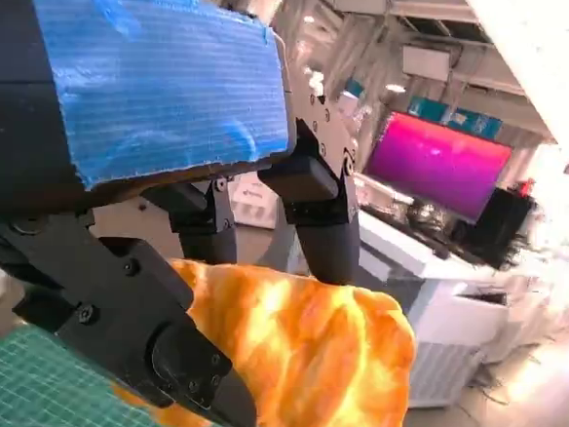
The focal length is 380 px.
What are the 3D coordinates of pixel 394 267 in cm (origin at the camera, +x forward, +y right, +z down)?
(127.1, 36.7, 18.1)

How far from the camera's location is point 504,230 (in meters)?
1.533

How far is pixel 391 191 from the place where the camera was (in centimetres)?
168.7

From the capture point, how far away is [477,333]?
158.9 centimetres

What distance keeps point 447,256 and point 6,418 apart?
131.3cm

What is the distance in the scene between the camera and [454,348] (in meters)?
1.554

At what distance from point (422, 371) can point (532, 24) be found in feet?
11.189

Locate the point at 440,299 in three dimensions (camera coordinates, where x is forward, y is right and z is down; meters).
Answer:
(1.358, 0.563, 0.311)

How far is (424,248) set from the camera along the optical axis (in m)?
1.360

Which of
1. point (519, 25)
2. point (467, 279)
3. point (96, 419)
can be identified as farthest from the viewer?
point (519, 25)

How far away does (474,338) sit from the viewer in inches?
62.88

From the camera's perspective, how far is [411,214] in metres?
1.643

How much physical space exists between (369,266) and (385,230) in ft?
0.524

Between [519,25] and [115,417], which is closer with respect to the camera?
[115,417]

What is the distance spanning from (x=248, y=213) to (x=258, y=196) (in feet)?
0.544

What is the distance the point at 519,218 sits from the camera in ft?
4.942

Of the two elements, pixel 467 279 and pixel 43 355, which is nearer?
pixel 43 355

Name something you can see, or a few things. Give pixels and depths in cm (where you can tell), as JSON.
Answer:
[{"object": "bread", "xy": [308, 355]}, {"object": "mat", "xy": [30, 395], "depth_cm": 28.1}]
